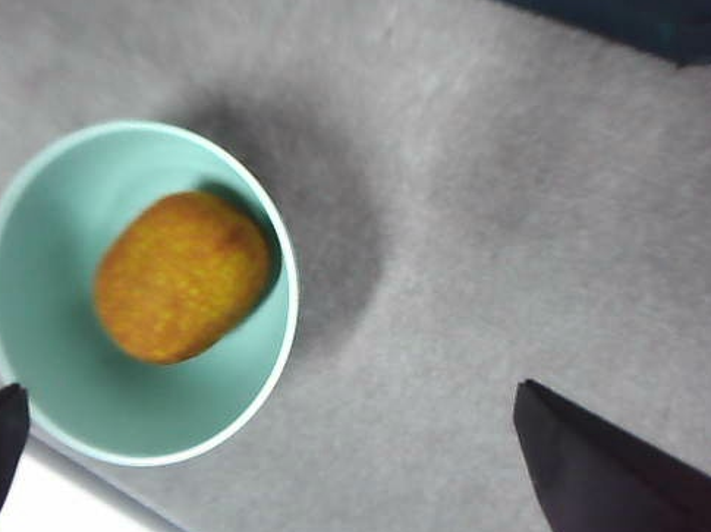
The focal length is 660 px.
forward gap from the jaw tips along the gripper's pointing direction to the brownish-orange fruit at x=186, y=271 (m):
0.11
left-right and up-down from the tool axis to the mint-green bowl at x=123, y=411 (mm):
57 to the left, 78 down
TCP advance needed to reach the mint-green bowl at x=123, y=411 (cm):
11
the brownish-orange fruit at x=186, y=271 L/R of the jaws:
left
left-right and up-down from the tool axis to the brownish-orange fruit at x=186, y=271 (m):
0.03 to the left, 0.02 down
